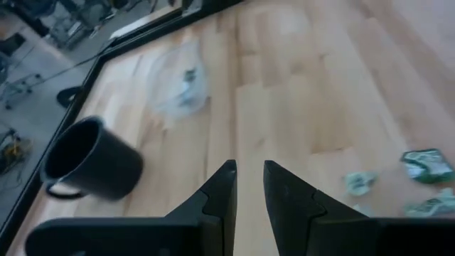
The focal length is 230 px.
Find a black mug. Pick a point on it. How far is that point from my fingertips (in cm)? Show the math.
Where the fingertips would meet: pixel (250, 170), depth: about 11.0 cm
Black mug: pixel (92, 163), depth: about 28.0 cm
Forward = object depth - fingertip depth = 28.0 - 11.0 = 17.0 cm
Right of the fingertips: about -17.8 cm
Down from the fingertips: about 2.1 cm
Distance = sqrt(forward^2 + right^2 + down^2) = sqrt(17.0^2 + (-17.8)^2 + 2.1^2) = 24.7 cm
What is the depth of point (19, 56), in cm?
389.9
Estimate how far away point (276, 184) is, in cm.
8.2
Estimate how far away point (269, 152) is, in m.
0.28
